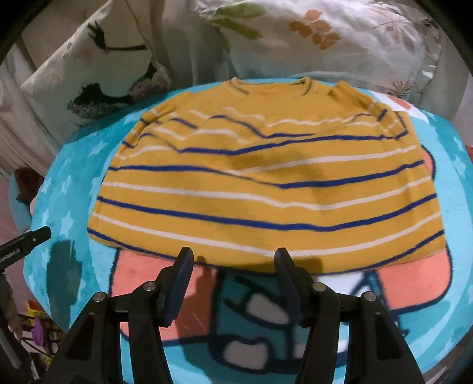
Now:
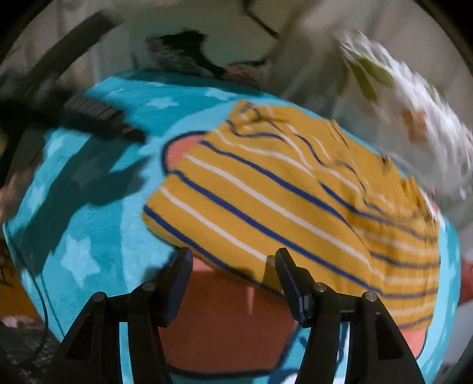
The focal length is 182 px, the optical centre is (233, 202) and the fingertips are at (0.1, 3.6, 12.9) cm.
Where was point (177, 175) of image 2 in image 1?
[99, 199]
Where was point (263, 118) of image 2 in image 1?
[150, 121]
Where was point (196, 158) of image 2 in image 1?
[106, 182]
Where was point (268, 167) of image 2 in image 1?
[140, 163]
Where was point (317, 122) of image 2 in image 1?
[209, 91]
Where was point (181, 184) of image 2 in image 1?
[101, 204]
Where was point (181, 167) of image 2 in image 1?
[100, 193]
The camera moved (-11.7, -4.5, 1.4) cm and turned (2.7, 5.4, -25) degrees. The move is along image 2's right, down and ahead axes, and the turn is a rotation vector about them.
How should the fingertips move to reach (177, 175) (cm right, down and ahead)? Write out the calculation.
Same point in image 1: (99, 199)
Lens distortion: too large to triangulate
Depth by eye ≈ 15.1 cm
Right of the camera ≈ -4.8 cm
Down from the camera ≈ -2.4 cm
From the fingertips = (right, down, depth) - fingertips = (-4.8, -2.4, 15.1) - (0.1, 3.6, 12.9) = (-4.9, -6.0, 2.2) cm
Between the fingers? no
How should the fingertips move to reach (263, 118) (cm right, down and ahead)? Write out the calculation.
Same point in image 1: (150, 121)
Lens distortion: too large to triangulate
Depth by eye ≈ 20.3 cm
Right of the camera ≈ 3.7 cm
Down from the camera ≈ -10.3 cm
From the fingertips = (right, down, depth) - fingertips = (3.7, -10.3, 20.3) - (0.1, 3.6, 12.9) = (3.6, -13.9, 7.4) cm
Between the fingers? no
